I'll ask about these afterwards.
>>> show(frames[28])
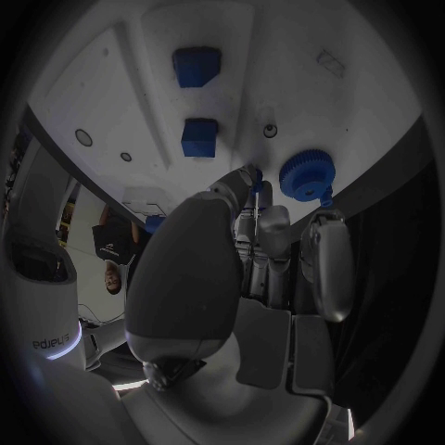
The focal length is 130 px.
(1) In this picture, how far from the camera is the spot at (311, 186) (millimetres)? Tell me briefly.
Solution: I'd estimate 98mm.
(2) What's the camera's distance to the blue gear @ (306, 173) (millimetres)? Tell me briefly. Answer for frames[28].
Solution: 95mm or so.
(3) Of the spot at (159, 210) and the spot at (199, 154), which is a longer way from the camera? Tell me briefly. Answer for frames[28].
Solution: The spot at (159, 210) is farther.
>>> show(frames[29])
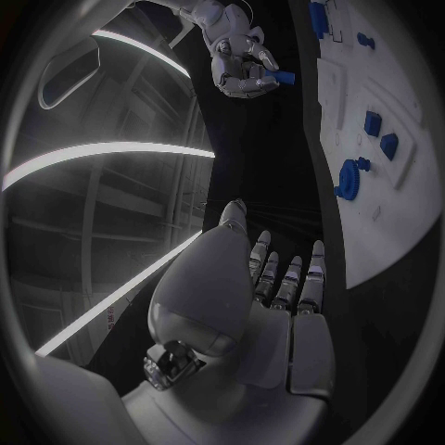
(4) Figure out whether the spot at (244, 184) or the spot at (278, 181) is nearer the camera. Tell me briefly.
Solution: It's the spot at (278, 181).
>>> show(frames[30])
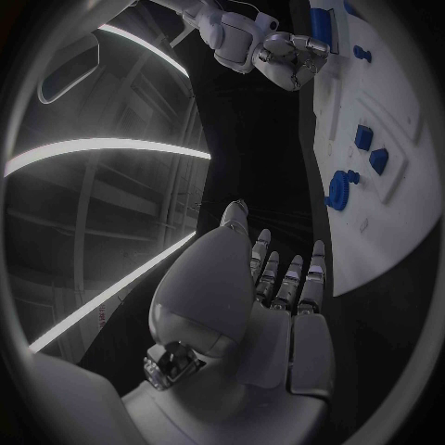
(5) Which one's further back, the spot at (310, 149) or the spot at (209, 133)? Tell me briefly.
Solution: The more distant is the spot at (209, 133).
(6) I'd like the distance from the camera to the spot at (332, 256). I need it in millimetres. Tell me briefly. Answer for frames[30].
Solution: The depth is 191mm.
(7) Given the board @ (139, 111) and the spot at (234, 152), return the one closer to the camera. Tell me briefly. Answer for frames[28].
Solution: The closer one is the board @ (139, 111).
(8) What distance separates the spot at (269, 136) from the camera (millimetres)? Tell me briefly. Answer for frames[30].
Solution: The spot at (269, 136) sits about 1226mm away.
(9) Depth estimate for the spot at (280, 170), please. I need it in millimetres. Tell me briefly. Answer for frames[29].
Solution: Estimated at 1254mm.
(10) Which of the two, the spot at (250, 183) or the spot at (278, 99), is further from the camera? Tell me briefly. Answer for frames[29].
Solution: The spot at (250, 183) sits farther back.
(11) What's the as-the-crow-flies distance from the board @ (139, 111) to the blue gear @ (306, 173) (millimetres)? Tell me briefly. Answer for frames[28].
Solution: Approximately 140mm.
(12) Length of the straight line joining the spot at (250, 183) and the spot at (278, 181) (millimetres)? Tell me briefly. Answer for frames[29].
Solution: Roughly 348mm.
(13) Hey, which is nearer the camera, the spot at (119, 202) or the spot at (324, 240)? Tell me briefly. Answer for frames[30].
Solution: The spot at (324, 240), I think.
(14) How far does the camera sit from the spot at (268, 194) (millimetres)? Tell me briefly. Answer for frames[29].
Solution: It's about 1332mm away.
